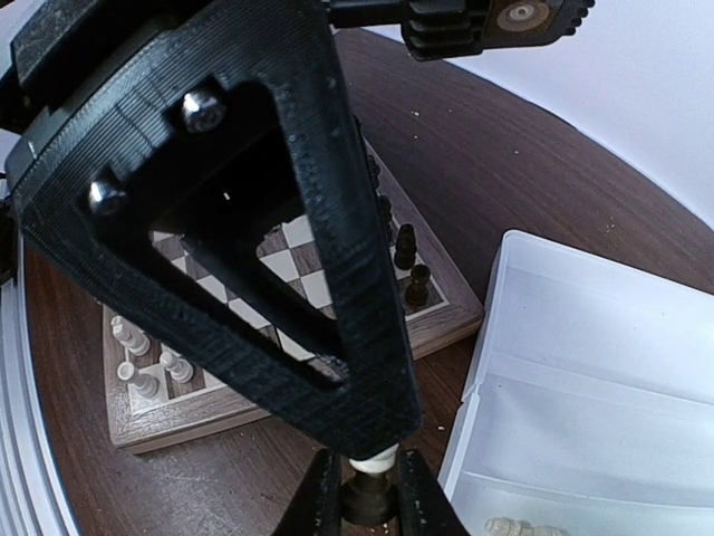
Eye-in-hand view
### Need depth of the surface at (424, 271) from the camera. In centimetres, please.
24.7 cm

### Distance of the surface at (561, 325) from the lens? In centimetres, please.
27.5 cm

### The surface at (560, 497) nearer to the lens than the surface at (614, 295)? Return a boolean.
true

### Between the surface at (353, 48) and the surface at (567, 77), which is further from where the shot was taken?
the surface at (353, 48)

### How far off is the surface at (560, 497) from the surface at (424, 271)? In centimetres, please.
18.3 cm

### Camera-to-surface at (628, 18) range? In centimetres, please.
32.0 cm

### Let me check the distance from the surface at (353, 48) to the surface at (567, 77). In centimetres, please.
38.0 cm

